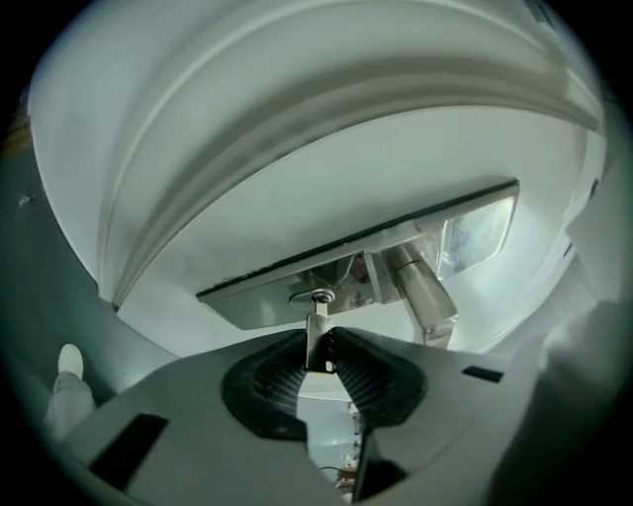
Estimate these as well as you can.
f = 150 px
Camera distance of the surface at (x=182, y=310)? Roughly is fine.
190 mm
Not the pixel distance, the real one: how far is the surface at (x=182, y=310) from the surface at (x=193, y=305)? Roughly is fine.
40 mm
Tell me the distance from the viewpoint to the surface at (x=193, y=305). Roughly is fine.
182 mm
